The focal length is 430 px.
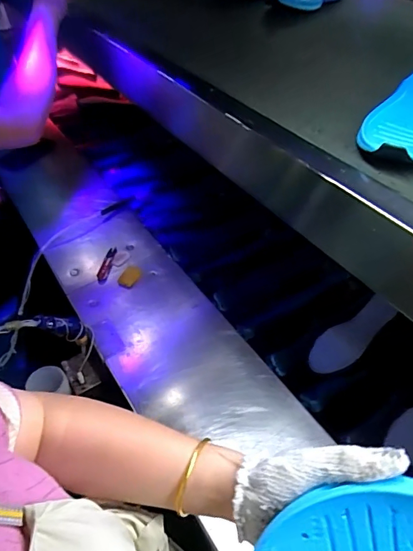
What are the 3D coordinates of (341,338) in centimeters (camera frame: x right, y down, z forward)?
(26.6, 12.3, 85.0)

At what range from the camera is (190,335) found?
0.858 metres

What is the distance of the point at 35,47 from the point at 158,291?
53.1 cm

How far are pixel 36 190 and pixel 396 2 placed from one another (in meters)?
1.128

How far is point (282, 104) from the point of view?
1320mm

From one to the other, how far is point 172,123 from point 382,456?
0.771m

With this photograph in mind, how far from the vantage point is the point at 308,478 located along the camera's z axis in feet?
1.001

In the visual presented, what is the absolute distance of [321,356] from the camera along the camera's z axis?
2.808 ft

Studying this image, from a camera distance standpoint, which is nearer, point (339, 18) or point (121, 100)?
point (339, 18)

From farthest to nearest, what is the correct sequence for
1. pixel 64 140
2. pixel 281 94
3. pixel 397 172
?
pixel 64 140 → pixel 281 94 → pixel 397 172

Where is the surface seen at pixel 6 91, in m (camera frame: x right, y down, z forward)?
(-0.422, -0.388, 0.889)

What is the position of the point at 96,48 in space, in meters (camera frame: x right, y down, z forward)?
(-0.234, -0.482, 0.891)

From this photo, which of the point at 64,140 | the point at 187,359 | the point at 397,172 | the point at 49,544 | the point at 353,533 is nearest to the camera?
the point at 49,544

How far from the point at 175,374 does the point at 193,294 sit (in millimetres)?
203

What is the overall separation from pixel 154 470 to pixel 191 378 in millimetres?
435

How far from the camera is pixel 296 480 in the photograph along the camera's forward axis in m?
0.308

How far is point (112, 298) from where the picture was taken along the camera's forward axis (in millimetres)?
926

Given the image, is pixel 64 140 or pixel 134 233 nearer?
pixel 134 233

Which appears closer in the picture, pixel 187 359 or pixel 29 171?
pixel 187 359

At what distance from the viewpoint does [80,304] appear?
905 millimetres

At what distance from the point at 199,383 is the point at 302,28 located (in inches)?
34.99

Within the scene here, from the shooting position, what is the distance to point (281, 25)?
105.5 centimetres

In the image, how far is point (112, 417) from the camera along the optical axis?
1.232 feet
